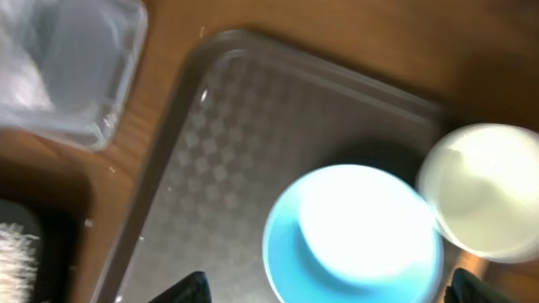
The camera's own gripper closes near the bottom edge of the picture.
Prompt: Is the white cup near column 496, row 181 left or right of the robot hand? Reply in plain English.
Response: Horizontally, the white cup near column 496, row 181 is offset from the gripper to the right.

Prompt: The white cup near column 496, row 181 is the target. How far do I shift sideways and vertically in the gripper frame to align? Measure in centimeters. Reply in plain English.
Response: The in-plane displacement from the gripper axis to the white cup near column 496, row 181 amounts to 10.5 cm right and 2.1 cm down.

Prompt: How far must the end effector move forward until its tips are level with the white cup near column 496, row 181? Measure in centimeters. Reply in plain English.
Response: The white cup near column 496, row 181 lies ahead of the gripper tips, along the gripper axis, by 11.8 cm.

